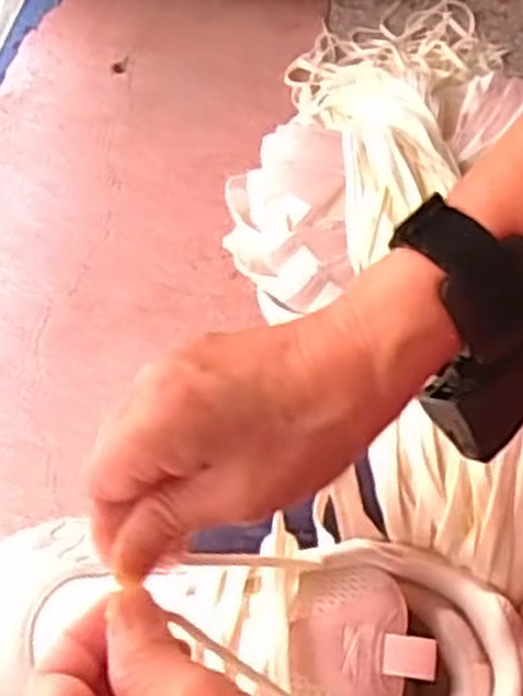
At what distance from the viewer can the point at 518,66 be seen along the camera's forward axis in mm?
1028

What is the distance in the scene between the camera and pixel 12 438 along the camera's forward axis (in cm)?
96.7

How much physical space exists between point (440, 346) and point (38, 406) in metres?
0.762

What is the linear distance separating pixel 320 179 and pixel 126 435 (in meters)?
0.562

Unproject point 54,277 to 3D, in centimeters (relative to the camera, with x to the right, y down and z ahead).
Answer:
(-24.1, -8.7, 102.6)

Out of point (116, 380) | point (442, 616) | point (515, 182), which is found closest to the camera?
point (515, 182)

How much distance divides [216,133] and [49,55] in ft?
0.960

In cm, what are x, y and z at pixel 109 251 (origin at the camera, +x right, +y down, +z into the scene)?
(-18.0, -11.8, 102.9)

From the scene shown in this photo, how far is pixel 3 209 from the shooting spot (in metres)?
1.082

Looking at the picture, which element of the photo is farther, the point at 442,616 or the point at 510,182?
the point at 442,616

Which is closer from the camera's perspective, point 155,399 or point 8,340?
point 155,399

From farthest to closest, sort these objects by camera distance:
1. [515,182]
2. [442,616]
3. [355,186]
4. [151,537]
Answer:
[355,186] > [442,616] > [151,537] > [515,182]

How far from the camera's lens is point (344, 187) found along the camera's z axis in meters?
0.791

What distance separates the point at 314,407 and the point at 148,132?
2.890 feet

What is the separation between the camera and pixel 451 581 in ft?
1.424

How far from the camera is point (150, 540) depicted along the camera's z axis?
0.980ft

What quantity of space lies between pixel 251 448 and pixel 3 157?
3.102 feet

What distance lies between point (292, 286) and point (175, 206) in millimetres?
274

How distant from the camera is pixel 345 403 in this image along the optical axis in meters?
0.274

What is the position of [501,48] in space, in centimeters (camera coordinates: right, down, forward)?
(31.3, -38.8, 103.4)

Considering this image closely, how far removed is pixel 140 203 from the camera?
3.455 feet

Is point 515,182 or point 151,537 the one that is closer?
point 515,182

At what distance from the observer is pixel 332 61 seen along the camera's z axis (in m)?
1.077
